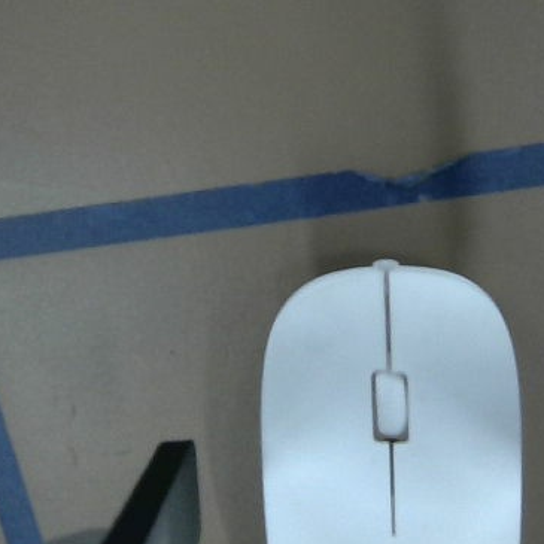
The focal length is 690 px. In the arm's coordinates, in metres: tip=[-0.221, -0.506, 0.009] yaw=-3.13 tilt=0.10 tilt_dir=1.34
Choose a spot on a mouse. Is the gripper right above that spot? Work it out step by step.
Mouse: at (389, 404)
Where the gripper would land: (402, 452)
Gap right in the image ≈ -0.004 m
Gap up in the image ≈ 0.017 m
Image right, in the arm's axes = (cos(yaw), sin(yaw)) = (cos(-3.13), sin(-3.13)) = (-1.000, -0.012)
Image up, in the arm's axes = (-sin(yaw), cos(yaw)) = (0.012, -1.000)
Move = gap right * image right + gap up * image up = -0.004 * (-1.000, -0.012) + 0.017 * (0.012, -1.000) = (0.004, -0.017) m
New position = tip + move = (-0.221, -0.506) + (0.004, -0.017) = (-0.217, -0.523) m
Distance to move = sqrt(0.004^2 + (-0.017)^2) = 0.017 m
Lined up (within 0.02 m)? 0.017 < 0.02, so yes
